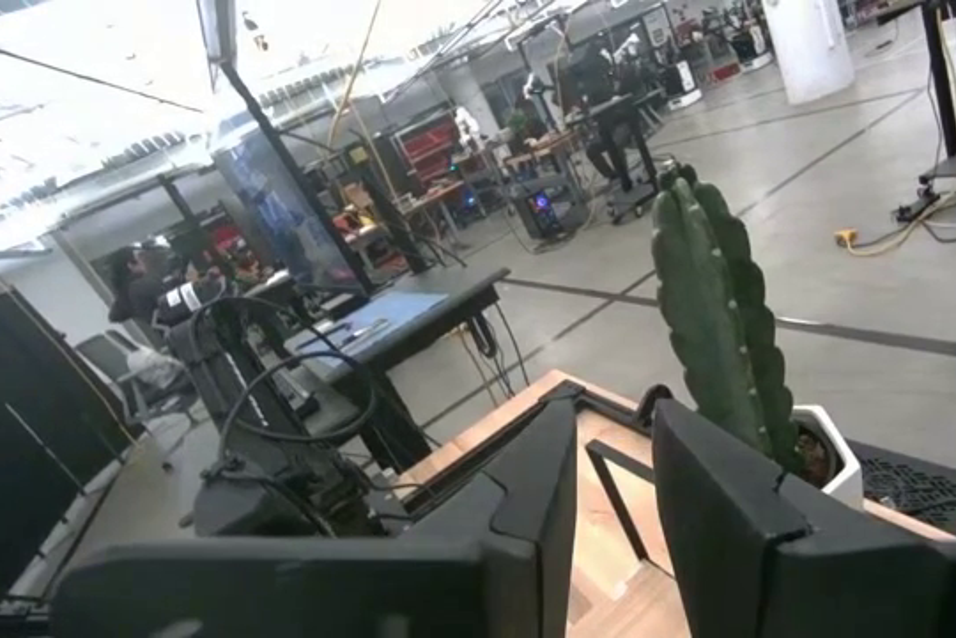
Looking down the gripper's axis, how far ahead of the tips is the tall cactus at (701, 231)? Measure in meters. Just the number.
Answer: 0.254
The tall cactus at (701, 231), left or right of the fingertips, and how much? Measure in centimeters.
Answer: right by 7.8
